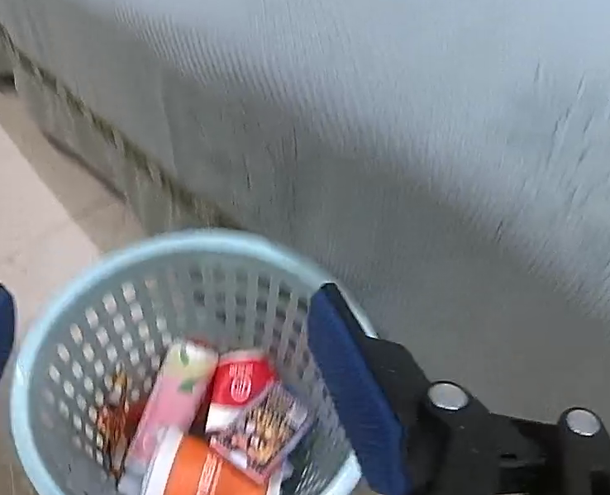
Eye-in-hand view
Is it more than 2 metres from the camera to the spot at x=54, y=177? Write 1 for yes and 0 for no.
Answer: 0
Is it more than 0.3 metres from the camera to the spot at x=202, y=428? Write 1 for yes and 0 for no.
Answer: 1
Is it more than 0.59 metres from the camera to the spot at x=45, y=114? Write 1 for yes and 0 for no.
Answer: 1
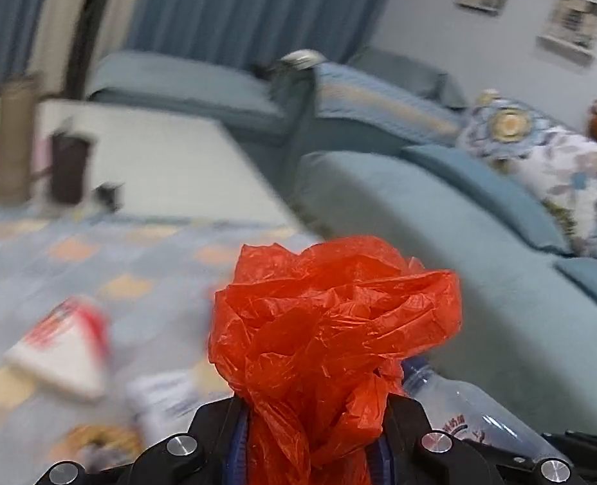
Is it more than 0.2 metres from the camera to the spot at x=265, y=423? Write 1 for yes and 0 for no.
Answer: 0
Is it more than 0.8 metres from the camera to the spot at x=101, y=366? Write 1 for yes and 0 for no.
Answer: 0
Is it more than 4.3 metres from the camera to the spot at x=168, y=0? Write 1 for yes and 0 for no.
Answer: 0
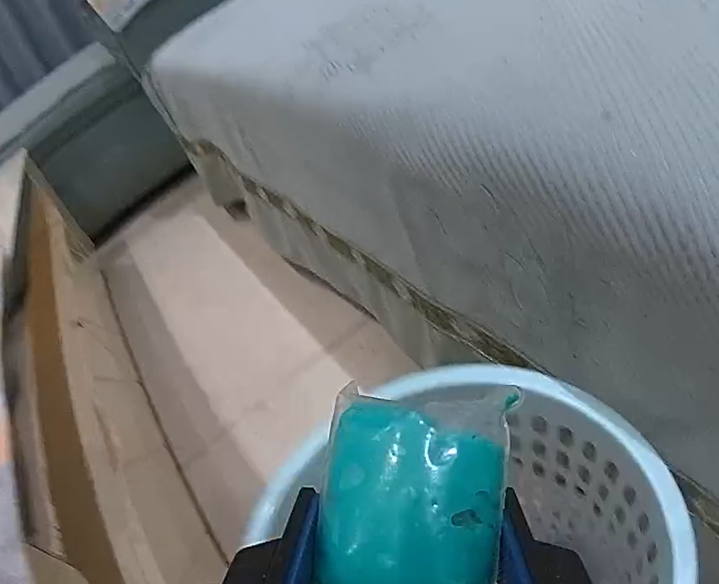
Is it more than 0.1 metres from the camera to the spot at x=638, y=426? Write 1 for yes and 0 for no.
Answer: 1
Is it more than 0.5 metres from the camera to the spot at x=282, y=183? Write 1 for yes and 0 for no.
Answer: 1
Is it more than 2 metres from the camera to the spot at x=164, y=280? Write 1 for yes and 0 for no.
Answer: 0
